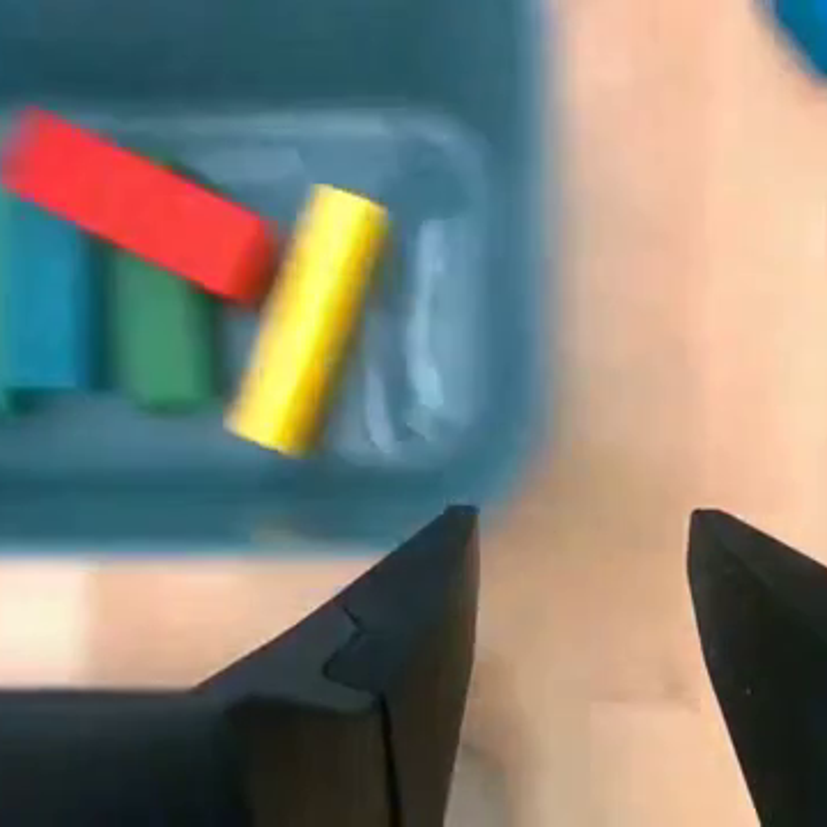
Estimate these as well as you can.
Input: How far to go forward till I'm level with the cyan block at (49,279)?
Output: About 4.9 inches
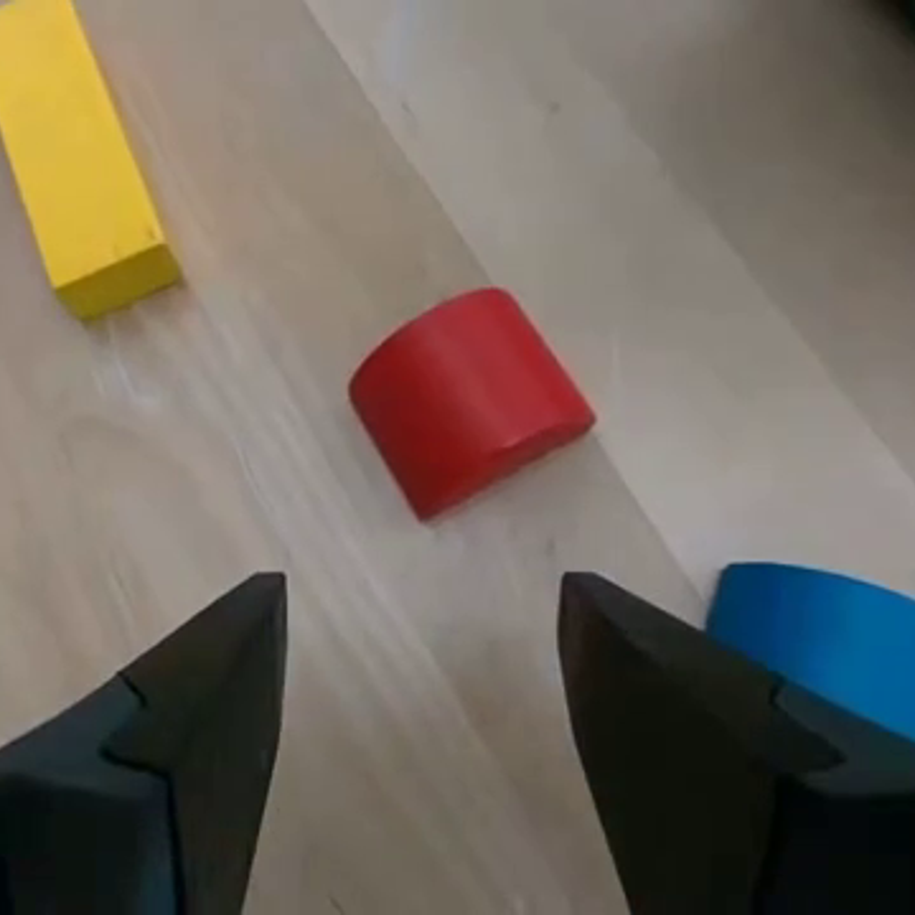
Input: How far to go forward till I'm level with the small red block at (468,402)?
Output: About 1.6 inches
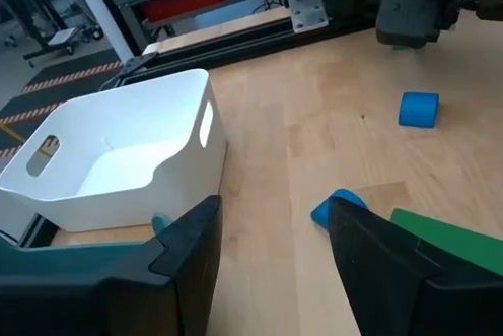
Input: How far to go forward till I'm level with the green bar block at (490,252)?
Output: About 2.8 inches
